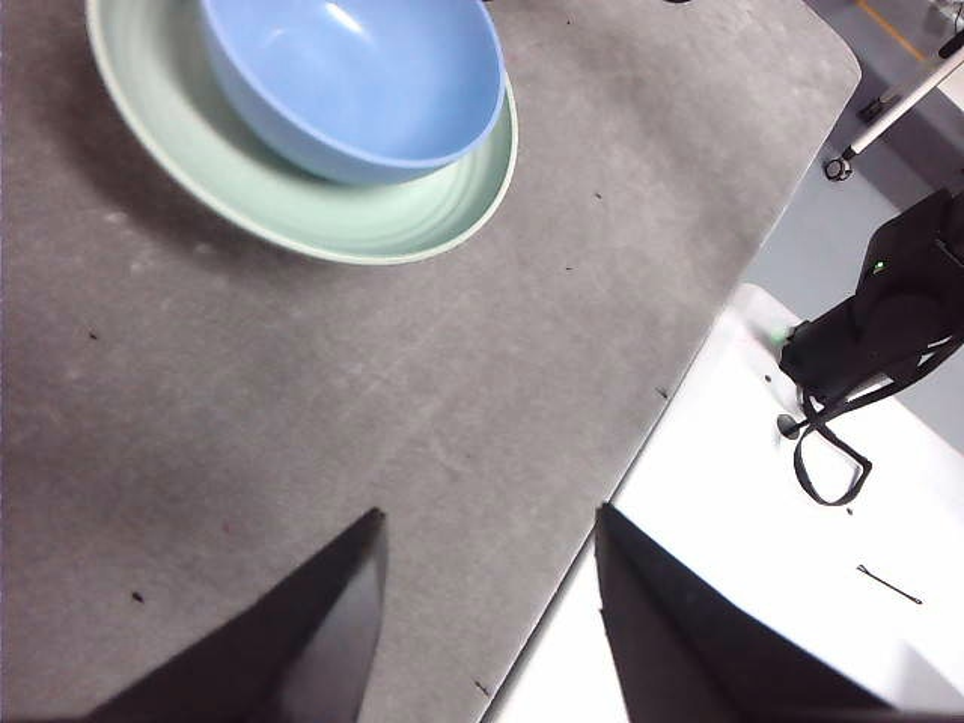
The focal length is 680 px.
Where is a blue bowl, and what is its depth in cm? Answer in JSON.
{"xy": [369, 91], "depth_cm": 41.2}
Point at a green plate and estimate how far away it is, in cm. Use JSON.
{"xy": [148, 44], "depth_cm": 35.4}
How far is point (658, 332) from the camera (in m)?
0.479
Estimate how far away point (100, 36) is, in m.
0.309
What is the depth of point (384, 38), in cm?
40.7
